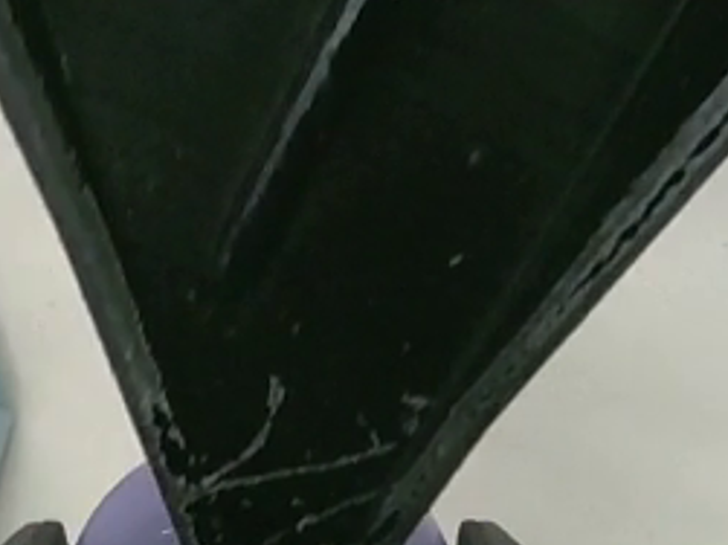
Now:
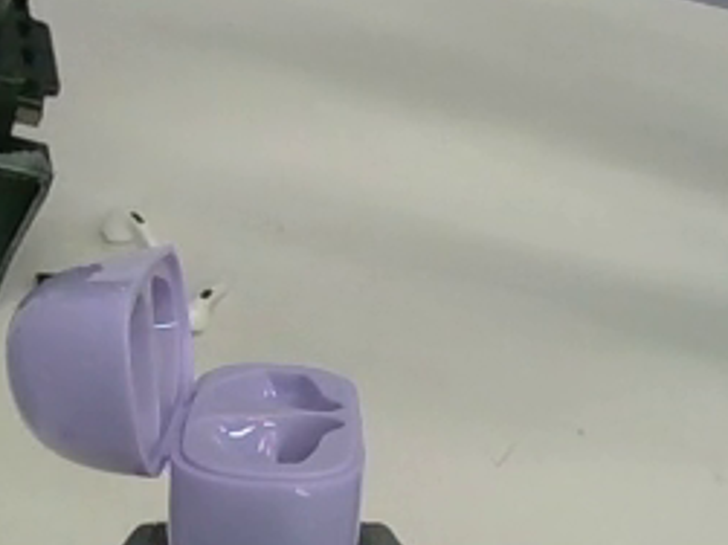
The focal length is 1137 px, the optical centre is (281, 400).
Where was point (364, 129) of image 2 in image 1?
out of view
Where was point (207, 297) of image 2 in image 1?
hidden
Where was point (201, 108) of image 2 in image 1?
hidden
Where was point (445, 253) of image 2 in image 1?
out of view
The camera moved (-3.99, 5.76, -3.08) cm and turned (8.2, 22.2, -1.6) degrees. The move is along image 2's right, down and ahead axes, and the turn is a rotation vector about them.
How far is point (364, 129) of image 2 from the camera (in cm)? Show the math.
Same point in image 1: out of view, so can't triangulate
Depth by eye ≈ 55.7 cm
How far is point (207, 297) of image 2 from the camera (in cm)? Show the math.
Same point in image 1: hidden, so can't triangulate
Depth by eye ≈ 46.3 cm
